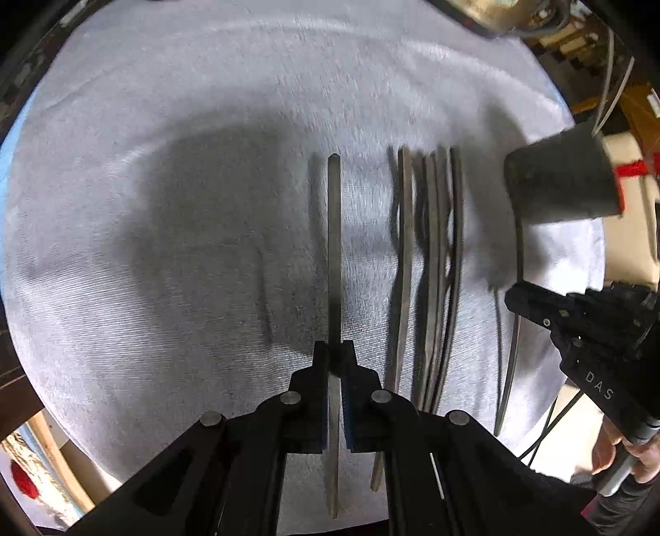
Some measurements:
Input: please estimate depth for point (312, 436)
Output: Roughly 7 centimeters.
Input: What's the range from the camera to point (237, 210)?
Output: About 12 centimeters from the camera.
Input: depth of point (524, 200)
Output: It's 15 centimeters away.
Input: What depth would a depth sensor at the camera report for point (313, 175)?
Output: 13 centimeters from the camera.
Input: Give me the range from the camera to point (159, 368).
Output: Somewhere near 11 centimeters.
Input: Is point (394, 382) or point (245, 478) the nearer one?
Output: The nearer one is point (245, 478).
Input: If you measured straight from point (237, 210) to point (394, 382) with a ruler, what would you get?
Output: Around 13 centimeters.
